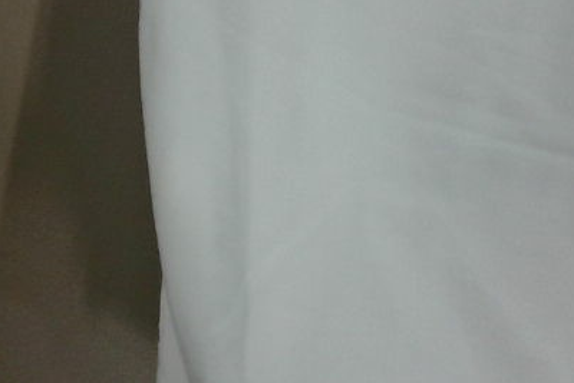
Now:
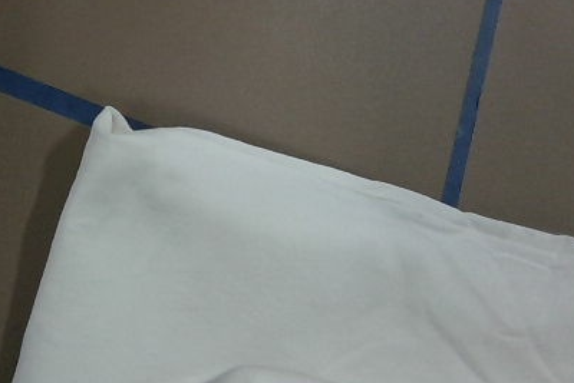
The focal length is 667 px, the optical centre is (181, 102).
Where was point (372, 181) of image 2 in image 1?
out of view
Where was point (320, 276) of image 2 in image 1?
out of view
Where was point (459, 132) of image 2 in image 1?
out of view
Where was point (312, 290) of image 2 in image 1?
out of view
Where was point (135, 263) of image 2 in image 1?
out of view
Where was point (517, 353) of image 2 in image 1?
out of view
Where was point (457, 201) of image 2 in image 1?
out of view
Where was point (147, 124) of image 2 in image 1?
out of view
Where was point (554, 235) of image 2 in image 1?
out of view
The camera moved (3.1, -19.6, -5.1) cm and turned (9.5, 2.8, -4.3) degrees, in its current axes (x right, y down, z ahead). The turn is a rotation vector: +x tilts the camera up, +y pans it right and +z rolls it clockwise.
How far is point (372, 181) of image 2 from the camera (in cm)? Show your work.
In image 1: out of view, so can't triangulate
Estimated depth ≈ 31.6 cm
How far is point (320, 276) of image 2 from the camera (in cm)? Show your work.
In image 1: out of view, so can't triangulate
Estimated depth ≈ 30.2 cm
